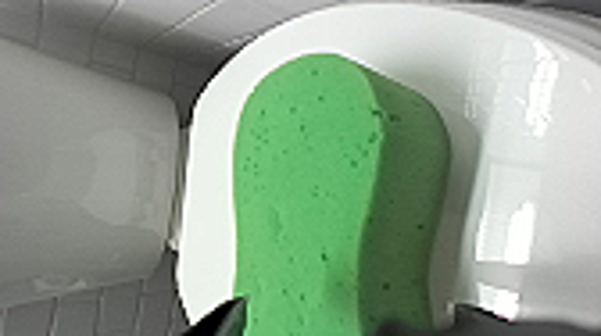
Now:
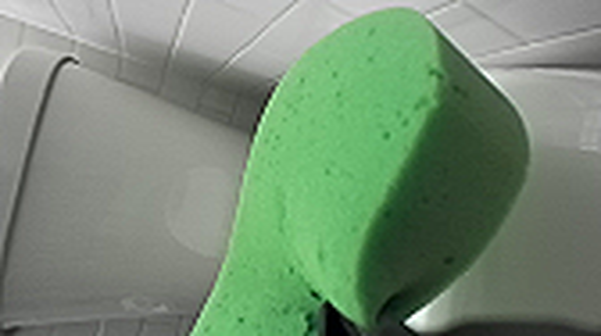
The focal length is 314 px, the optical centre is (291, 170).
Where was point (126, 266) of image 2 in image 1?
[26, 246]
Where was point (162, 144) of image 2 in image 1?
[48, 105]
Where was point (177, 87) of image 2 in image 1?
[60, 39]
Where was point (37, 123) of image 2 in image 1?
out of view
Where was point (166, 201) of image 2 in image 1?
[63, 170]
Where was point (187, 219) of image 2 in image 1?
[94, 187]
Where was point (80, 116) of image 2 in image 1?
out of view
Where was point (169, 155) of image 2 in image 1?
[59, 117]
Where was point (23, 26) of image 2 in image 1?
out of view
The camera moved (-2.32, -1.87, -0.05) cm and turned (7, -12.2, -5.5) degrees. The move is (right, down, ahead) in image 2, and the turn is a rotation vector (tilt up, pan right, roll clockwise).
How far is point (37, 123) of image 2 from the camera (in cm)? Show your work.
Same point in image 1: out of view, so can't triangulate
Depth: about 41.3 cm
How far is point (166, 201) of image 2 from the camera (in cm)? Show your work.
Same point in image 1: (63, 170)
Lens distortion: small
Corrected for the turn = (63, 170) rotated by (-7, 12.2, 5.5) degrees = (151, 190)
Shift in x = 151 - 166 = -15 px
Pixels from centre = 151 - 291 = -140 px
Depth = (focal length * move right - pixels from centre * move ahead) / shift = (314 * (-2.32) - (-140) * (-0.05)) / (-15) = (-728.48 - 7) / (-15) = -735.48 / (-15) = 49.0 cm
